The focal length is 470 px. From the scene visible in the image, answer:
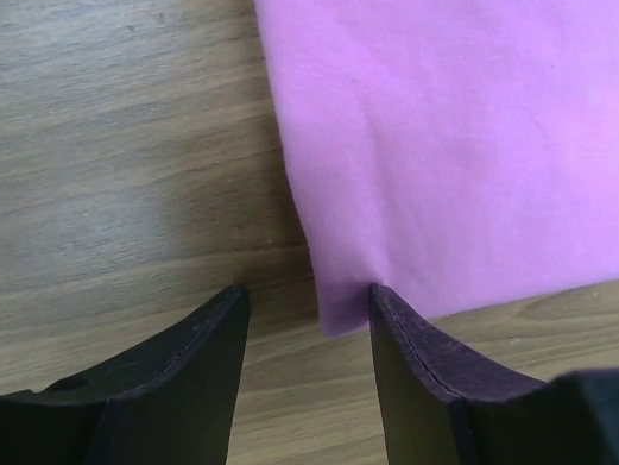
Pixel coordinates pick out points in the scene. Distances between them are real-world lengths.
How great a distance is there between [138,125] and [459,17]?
0.287 feet

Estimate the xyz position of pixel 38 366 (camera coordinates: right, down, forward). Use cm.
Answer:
(-8.8, 4.4, 15.3)

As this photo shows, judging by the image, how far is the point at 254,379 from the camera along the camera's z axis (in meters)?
0.166

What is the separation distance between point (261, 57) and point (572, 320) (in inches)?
5.82

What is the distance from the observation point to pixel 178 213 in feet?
0.451

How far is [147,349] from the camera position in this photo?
0.304ft

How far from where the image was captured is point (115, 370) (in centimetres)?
8.1

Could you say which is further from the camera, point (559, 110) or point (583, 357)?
point (583, 357)

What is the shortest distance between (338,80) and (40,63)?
74 mm

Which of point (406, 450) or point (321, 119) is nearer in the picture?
point (406, 450)

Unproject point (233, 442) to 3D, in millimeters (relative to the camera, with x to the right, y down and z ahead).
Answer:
(-29, 81, 177)

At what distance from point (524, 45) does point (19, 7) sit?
125 millimetres

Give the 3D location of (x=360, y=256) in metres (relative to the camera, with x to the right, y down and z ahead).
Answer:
(0.015, 0.007, 0.137)

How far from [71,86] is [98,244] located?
0.044m

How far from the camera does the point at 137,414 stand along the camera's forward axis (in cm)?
6.5

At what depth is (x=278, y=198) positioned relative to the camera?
0.139 m

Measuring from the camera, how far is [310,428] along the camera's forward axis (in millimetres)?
179

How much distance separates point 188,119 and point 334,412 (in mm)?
119

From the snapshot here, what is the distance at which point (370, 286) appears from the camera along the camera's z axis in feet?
0.463

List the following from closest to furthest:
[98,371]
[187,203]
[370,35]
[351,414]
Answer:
[98,371] < [370,35] < [187,203] < [351,414]

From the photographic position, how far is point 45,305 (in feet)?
0.472

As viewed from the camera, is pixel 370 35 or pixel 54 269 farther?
pixel 54 269

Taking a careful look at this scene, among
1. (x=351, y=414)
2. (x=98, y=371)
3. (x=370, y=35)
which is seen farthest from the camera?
(x=351, y=414)
